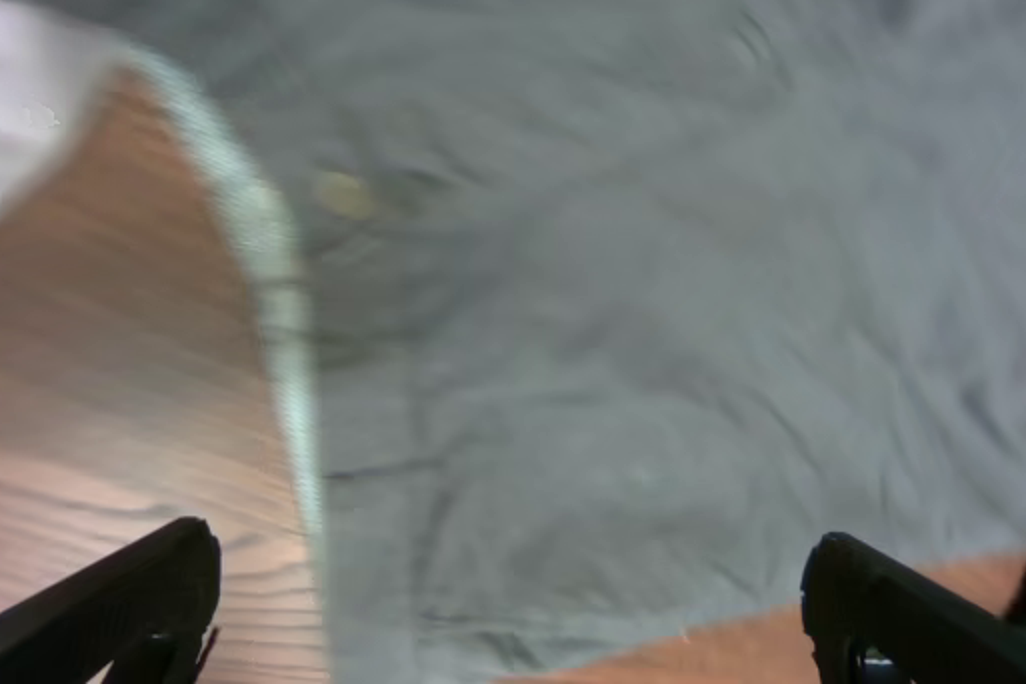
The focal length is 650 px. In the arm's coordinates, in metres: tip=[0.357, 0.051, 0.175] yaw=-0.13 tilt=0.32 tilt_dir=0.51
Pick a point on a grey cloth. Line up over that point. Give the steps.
Grey cloth: at (735, 267)
Where the gripper would land: (398, 294)
Gap right in the picture ≈ 0.155 m
Gap up in the picture ≈ 0.006 m
Picture right, in the arm's axes = (cos(yaw), sin(yaw)) = (cos(-0.13), sin(-0.13)) = (0.992, -0.130)
Picture up, in the arm's axes = (-sin(yaw), cos(yaw)) = (0.130, 0.992)
Move = gap right × picture right + gap up × picture up = 0.155 × (0.992, -0.130) + 0.006 × (0.130, 0.992) = (0.155, -0.014) m
Target = tip + move = (0.357, 0.051) + (0.155, -0.014) = (0.512, 0.037) m
Distance to move = √(0.155² + (-0.014)²) = 0.156 m
Lined up to begin with (within 0.02 m)? 0.156 ≥ 0.02, so no
